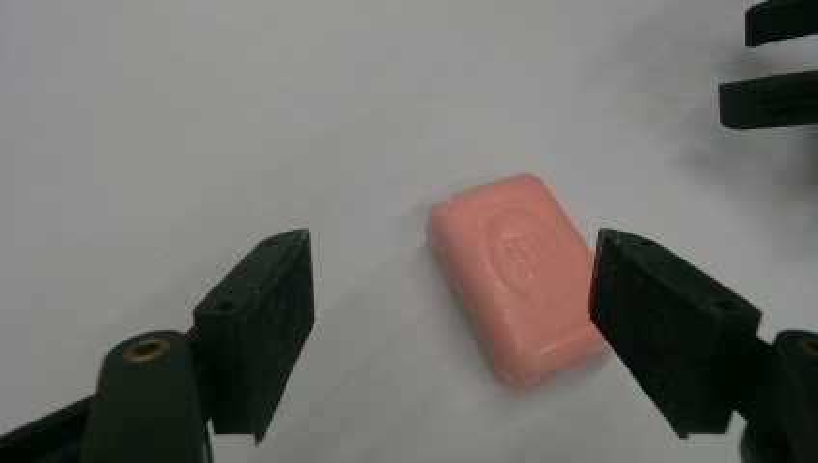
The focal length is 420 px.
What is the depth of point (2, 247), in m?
0.177
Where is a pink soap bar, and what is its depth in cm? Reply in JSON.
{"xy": [512, 253], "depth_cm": 15.8}
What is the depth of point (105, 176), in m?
0.198
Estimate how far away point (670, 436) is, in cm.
15.4
